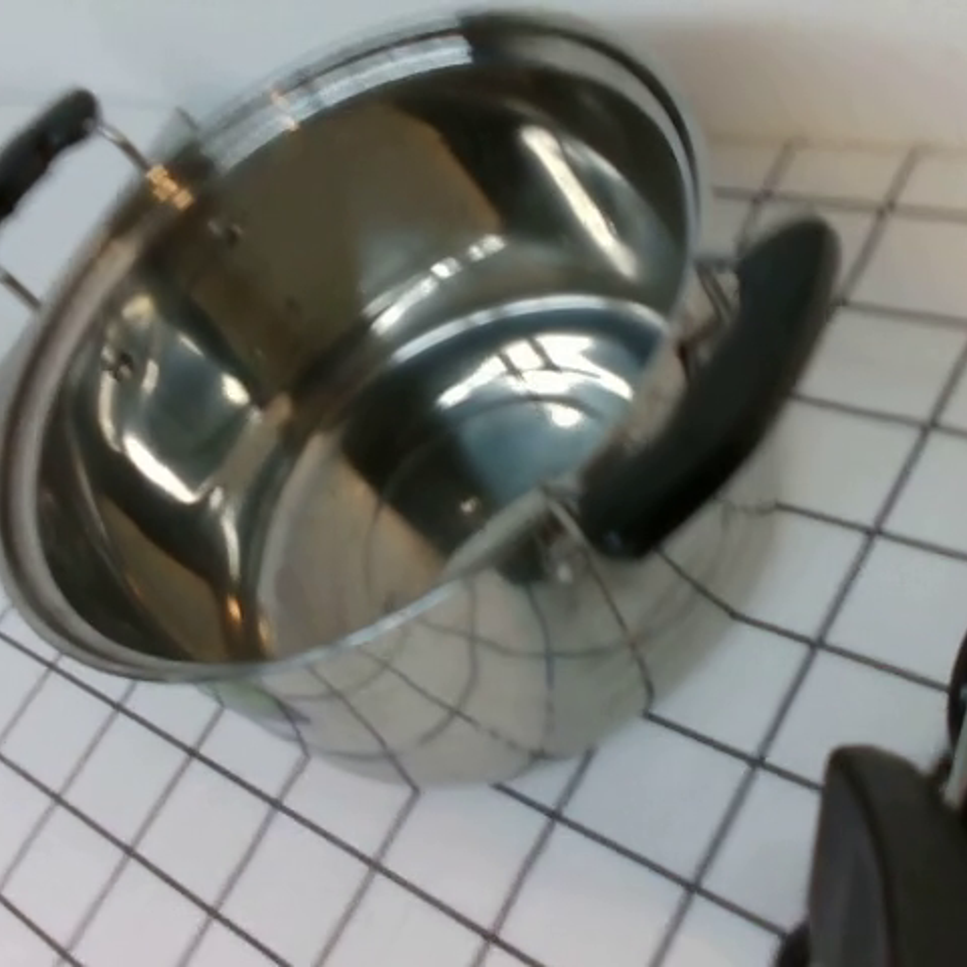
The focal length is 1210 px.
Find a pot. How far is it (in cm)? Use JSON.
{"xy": [395, 393], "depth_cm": 48.9}
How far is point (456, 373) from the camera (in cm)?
48.3
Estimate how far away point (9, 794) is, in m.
0.487
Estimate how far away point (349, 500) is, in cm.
48.0
